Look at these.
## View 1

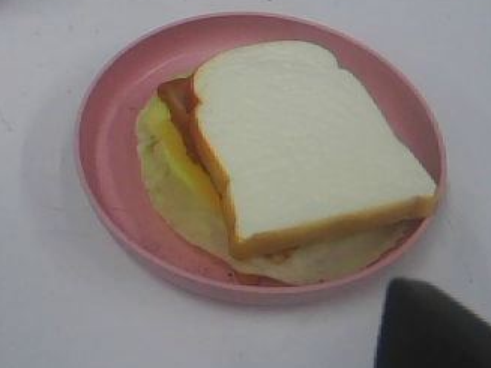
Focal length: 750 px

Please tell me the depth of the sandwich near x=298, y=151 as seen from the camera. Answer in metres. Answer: 0.40 m.
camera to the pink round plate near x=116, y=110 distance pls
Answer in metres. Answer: 0.46 m.
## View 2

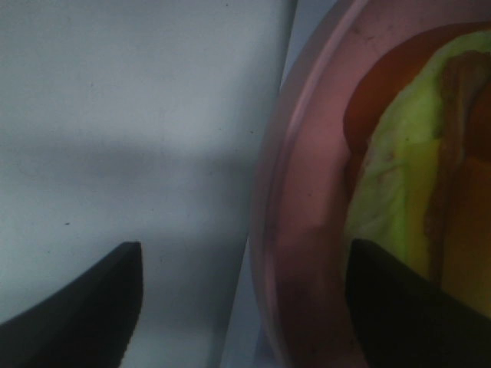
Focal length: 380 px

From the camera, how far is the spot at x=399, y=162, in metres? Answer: 0.13 m.
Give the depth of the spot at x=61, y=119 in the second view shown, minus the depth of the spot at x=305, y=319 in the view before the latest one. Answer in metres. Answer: -0.23 m.
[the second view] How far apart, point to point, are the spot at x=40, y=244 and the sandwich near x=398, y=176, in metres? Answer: 0.15 m.
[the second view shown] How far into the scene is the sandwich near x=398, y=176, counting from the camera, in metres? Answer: 0.13 m.
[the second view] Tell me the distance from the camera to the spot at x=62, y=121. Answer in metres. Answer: 0.17 m.
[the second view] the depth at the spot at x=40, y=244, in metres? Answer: 0.17 m.
